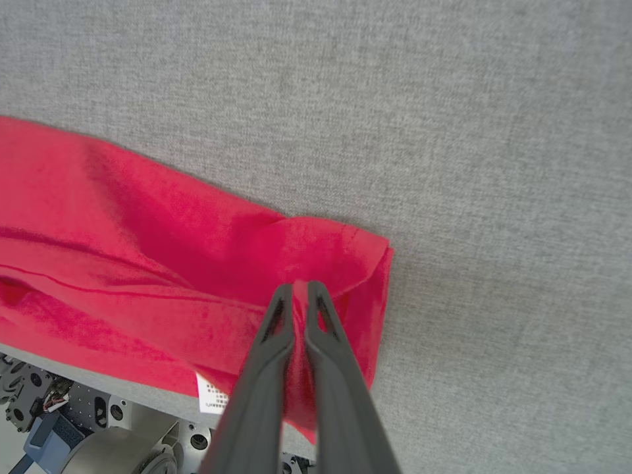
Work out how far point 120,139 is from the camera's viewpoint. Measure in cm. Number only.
13.3
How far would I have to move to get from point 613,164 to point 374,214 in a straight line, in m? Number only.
0.079
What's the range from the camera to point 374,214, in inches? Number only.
4.8
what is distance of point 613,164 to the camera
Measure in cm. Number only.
11.1
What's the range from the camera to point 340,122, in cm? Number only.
11.7
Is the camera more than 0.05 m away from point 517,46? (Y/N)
Y
